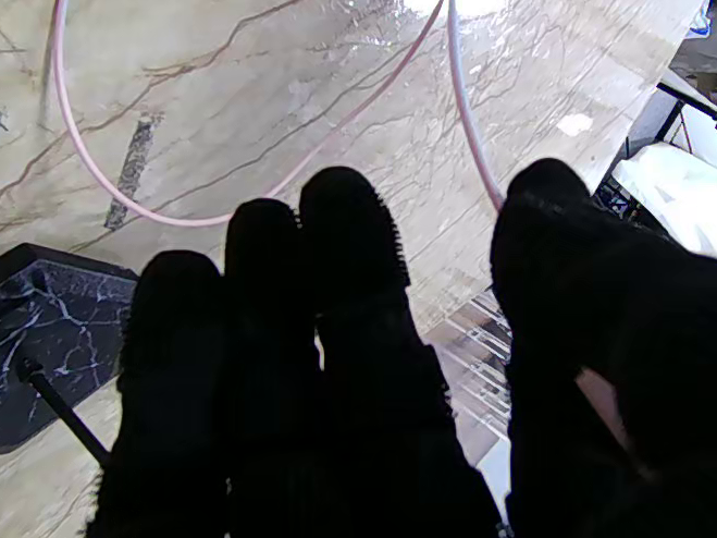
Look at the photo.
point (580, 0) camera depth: 0.43m
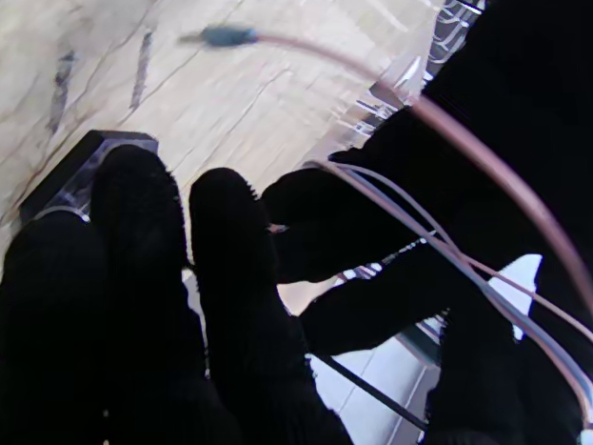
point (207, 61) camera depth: 0.33m
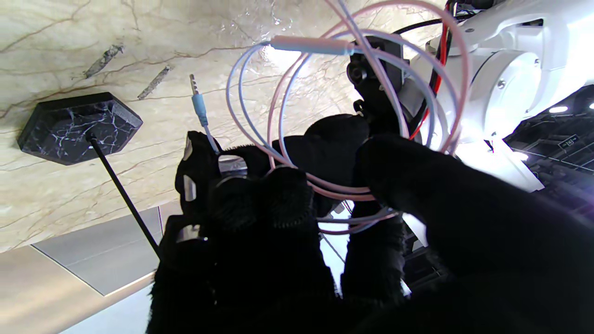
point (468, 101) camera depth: 0.21m
